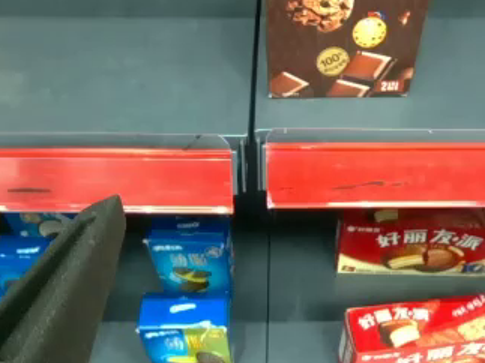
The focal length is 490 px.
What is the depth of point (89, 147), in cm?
32.0
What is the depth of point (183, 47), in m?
0.385
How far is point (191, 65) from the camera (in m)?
0.371
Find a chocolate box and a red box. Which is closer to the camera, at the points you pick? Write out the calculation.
Chocolate box: pixel (346, 9), depth ≈ 30.8 cm
Red box: pixel (439, 341), depth ≈ 56.6 cm
Comparison: 30.8 < 56.6
Answer: chocolate box
